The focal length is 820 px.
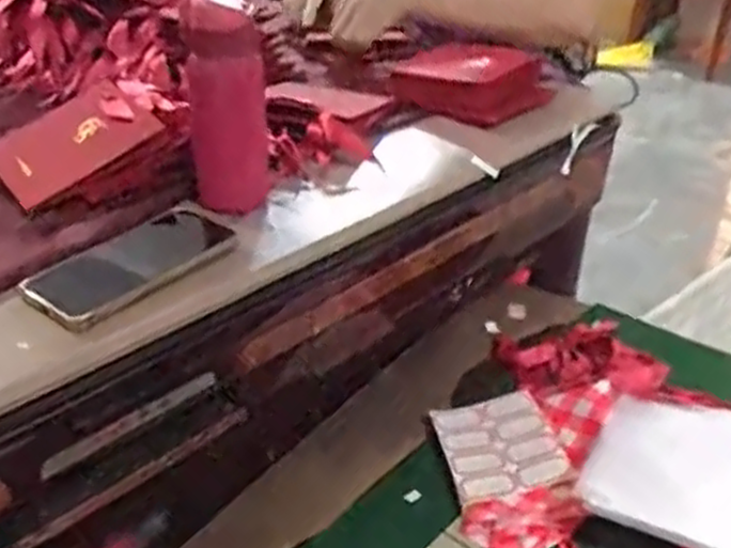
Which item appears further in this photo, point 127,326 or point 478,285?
point 478,285

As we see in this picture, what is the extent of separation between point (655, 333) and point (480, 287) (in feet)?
0.697

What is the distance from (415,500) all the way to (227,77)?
0.424 meters

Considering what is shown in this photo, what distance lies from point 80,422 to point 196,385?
0.315 feet

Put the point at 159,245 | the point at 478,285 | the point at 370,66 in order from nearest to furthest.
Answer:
the point at 159,245
the point at 478,285
the point at 370,66

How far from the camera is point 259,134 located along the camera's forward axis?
726 mm

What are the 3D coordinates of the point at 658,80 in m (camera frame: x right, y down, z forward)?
(0.867, -0.571, 2.451)

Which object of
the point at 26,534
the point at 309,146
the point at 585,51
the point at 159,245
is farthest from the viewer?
the point at 585,51

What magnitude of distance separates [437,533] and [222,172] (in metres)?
0.378

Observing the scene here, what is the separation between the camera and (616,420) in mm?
797

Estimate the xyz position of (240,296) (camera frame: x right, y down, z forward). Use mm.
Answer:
(-99, 18, 643)

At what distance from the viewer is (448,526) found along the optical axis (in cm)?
74.2

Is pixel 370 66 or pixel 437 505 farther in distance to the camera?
pixel 370 66

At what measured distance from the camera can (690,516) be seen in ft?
2.285

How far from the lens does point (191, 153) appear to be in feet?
2.371

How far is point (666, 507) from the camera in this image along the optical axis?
2.294 feet

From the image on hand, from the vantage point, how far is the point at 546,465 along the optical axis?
0.779 meters

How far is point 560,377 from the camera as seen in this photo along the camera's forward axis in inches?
35.71

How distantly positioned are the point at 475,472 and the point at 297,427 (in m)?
0.178

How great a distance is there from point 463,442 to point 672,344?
0.997 ft

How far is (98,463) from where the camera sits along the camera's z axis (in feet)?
1.917

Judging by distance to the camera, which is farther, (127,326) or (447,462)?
(447,462)

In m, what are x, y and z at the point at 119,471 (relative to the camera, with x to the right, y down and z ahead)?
(-0.184, 0.148, 0.601)
